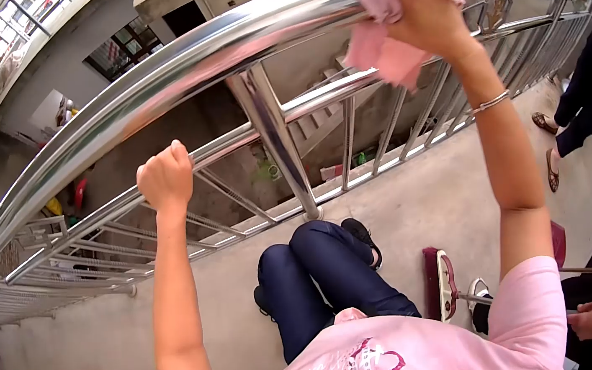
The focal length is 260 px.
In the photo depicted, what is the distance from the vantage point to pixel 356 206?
3.501 ft

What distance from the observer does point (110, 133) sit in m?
0.22

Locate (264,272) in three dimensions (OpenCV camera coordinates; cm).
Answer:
(-7.9, 22.9, 64.4)

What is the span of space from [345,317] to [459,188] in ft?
2.82

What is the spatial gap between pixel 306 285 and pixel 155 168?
0.46m

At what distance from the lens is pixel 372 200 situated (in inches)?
41.65

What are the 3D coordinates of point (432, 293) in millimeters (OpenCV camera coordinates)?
(539, 415, 837)

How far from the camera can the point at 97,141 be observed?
0.22 metres

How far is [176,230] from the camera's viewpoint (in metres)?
0.33

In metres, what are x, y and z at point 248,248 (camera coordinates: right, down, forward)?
(-0.195, 0.268, 1.048)

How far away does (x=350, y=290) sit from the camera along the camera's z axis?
55.3 cm

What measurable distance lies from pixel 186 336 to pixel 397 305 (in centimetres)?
47.4

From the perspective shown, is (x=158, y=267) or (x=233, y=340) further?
(x=233, y=340)

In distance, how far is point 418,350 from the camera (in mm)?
224

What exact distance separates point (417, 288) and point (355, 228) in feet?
1.23

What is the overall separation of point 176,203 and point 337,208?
0.81m

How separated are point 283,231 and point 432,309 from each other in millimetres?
694

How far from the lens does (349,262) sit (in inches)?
22.84

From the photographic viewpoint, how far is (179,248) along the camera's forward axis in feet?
1.07
